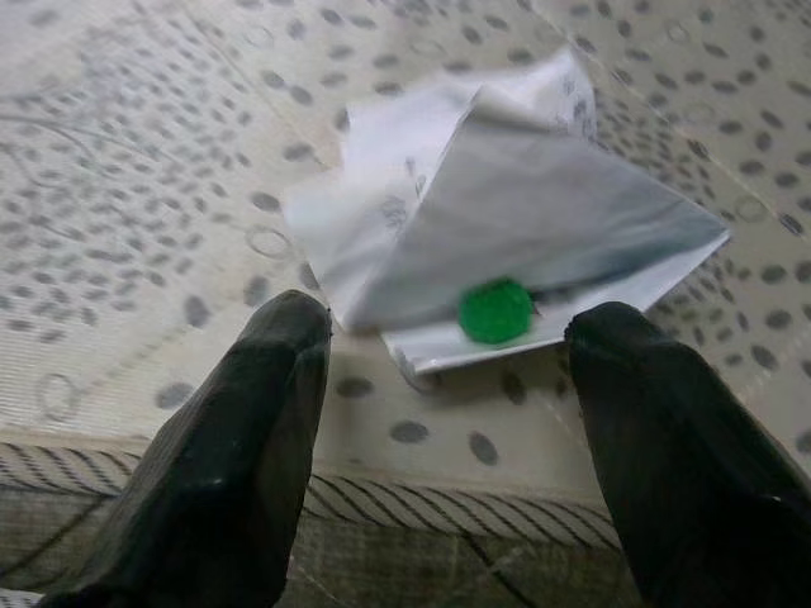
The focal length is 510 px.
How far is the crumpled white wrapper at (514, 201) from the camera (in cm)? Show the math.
Actual size ≈ 8.0 cm
Edge pixels: (315, 275), (626, 160)
Size in the image = √((626 − 315)² + (275 − 160)²) = 332 px
Distance = focal length × actual size / size in the image = 510 × 8.0 / 332 = 12.3 cm
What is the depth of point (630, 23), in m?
0.189
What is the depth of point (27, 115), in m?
0.148
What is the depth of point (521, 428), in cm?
12.7
